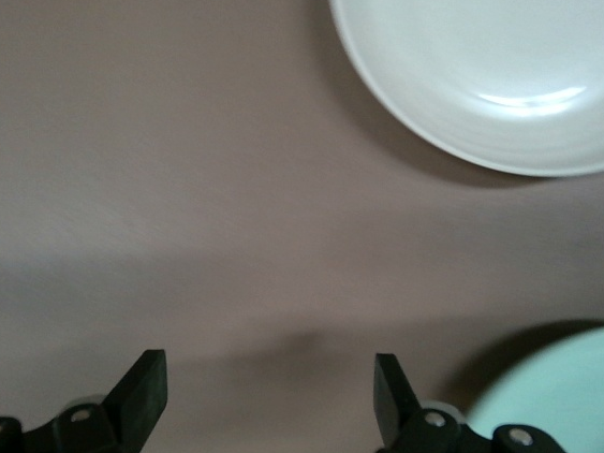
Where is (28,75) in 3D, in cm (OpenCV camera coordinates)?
(-14.8, -8.2, 22.0)

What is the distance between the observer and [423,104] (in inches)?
8.12

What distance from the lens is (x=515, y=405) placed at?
205 mm

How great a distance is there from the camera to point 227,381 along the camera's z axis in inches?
8.50

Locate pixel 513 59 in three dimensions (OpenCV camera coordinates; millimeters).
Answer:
(108, -86, 212)

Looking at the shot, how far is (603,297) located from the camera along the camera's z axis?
0.212m

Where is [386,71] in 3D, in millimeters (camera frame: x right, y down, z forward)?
(42, -77, 206)

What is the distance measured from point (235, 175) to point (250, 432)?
133mm

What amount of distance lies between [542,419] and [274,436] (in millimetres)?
133

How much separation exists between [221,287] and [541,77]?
0.645ft

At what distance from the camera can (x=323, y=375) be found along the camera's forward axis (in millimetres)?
215

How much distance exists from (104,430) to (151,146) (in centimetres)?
15.1

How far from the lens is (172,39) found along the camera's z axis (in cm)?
21.9

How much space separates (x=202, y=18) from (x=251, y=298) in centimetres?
15.1

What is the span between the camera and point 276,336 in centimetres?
21.6

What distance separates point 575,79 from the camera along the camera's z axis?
211 mm

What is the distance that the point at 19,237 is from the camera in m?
0.219

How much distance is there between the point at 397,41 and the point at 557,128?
0.090m
